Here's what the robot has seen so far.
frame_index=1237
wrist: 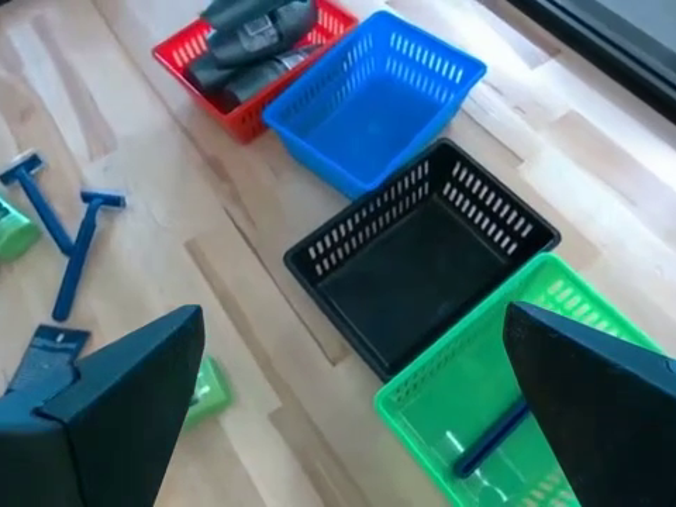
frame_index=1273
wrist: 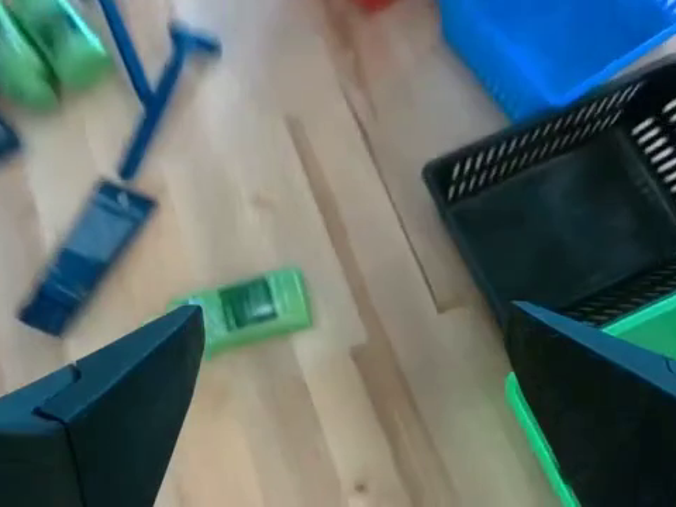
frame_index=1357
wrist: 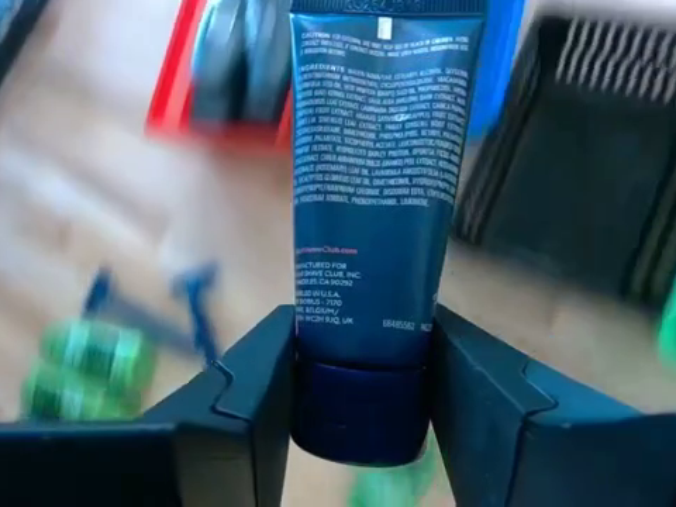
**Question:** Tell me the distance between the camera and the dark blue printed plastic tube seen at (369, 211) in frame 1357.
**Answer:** 8.5 cm

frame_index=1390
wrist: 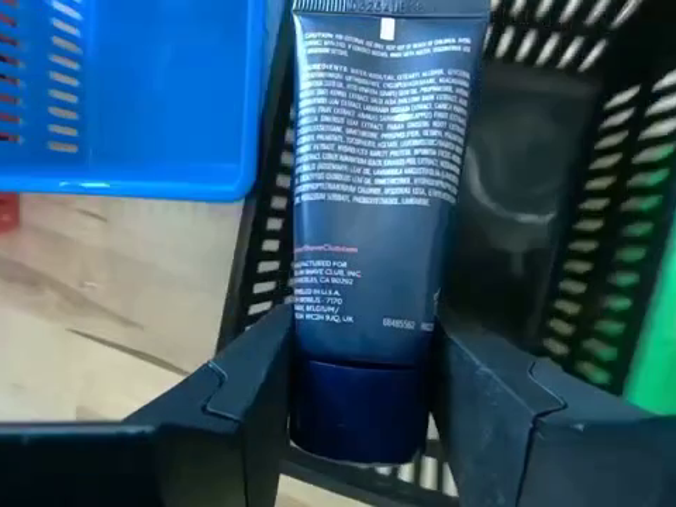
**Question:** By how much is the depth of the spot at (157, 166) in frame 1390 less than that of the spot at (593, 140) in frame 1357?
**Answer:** 9.7 cm

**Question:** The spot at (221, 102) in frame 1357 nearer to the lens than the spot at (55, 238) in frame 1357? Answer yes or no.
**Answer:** Yes

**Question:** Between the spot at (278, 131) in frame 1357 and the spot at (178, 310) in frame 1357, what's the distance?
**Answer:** 15.9 cm

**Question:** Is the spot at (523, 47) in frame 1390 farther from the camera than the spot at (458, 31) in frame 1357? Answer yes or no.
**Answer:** Yes

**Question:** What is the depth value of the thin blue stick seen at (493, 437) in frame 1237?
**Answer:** 30.5 cm

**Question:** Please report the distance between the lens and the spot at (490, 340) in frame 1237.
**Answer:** 33.6 cm

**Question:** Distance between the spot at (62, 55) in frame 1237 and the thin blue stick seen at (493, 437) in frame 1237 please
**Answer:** 54.9 cm

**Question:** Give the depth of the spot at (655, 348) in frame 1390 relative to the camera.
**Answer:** 11.3 cm

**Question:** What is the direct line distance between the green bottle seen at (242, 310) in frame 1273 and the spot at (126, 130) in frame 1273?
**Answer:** 16.0 cm

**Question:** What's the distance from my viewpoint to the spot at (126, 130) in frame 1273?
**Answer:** 31.1 cm

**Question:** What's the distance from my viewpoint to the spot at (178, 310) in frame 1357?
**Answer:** 35.5 cm

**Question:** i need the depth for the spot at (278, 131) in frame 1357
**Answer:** 31.3 cm

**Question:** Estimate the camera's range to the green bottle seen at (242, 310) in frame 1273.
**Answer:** 25.4 cm

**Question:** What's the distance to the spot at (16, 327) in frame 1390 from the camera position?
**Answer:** 21.8 cm

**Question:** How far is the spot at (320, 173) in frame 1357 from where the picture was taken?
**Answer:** 8.5 cm

